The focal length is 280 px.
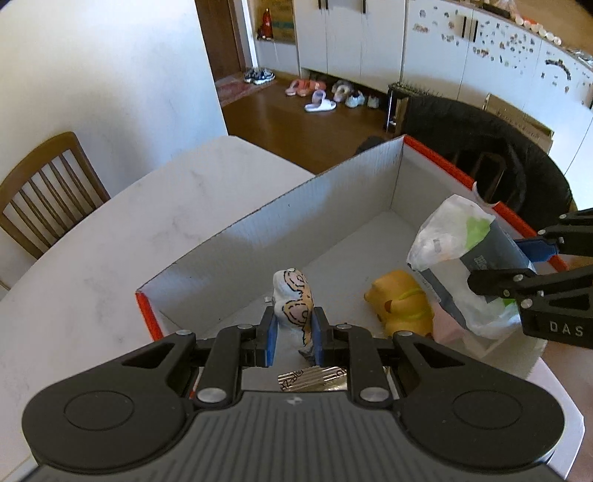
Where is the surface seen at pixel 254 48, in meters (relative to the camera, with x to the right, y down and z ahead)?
(-0.407, -2.081, 2.334)

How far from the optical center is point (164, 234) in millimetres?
347

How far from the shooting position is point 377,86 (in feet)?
5.65

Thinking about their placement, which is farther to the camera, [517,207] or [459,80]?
[459,80]

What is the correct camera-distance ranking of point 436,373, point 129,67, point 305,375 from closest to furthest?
point 436,373, point 305,375, point 129,67

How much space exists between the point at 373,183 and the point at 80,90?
3.352 feet

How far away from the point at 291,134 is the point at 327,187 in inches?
67.59

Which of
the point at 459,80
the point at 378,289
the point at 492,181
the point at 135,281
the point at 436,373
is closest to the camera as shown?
the point at 436,373

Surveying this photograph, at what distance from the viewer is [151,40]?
701 millimetres

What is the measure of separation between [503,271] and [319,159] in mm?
1572

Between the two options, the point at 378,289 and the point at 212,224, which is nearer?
the point at 378,289

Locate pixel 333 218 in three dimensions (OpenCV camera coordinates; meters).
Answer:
(0.039, -0.028, 0.273)

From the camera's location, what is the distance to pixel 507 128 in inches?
14.85

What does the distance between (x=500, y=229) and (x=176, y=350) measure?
0.618 ft

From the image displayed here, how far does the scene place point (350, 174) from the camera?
0.24 metres

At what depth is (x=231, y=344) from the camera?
3.40 inches

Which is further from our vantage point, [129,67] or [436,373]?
[129,67]

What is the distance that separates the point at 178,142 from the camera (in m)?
1.08

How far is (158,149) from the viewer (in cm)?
102.8

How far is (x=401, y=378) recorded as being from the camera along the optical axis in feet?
0.25

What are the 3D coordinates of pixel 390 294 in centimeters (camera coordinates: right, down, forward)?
(8.2, 4.1, 22.4)

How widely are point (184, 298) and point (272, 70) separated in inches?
114.13

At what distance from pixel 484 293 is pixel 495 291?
0.01 metres
